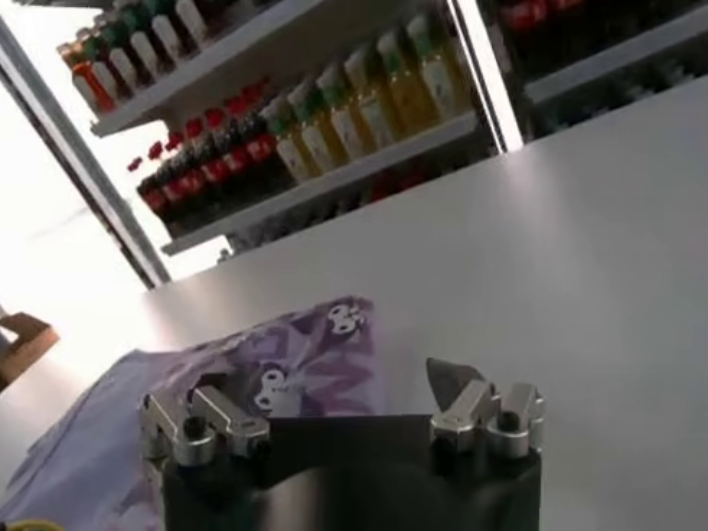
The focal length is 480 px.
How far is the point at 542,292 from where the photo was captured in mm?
287

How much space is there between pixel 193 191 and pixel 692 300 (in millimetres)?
1146

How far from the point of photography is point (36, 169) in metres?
2.059

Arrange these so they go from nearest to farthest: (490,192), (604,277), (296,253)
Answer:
(604,277)
(490,192)
(296,253)

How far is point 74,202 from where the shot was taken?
210.7cm

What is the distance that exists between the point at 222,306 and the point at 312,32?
3.344ft

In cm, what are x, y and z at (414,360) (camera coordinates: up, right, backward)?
(-5.7, 3.6, -28.9)

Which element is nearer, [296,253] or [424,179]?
[296,253]

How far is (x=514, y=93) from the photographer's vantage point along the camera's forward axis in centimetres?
90.1

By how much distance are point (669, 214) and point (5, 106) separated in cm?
242.4

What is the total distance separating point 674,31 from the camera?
0.840 meters

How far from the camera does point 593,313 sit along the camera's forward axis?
255 millimetres

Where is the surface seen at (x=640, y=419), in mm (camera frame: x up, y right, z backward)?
(-61, 113, -194)

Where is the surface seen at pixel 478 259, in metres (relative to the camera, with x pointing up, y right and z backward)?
(0.005, 0.088, -0.350)

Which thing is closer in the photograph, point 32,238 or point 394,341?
point 394,341

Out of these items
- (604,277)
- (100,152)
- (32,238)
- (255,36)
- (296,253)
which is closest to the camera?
(604,277)

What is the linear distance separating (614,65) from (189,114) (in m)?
1.153

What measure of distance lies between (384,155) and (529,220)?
70.6 centimetres

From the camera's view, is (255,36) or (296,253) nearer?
(296,253)

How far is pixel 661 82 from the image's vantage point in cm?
98.6

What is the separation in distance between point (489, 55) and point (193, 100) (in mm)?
957

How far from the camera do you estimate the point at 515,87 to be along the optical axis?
0.896 meters

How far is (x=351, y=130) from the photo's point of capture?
3.445ft
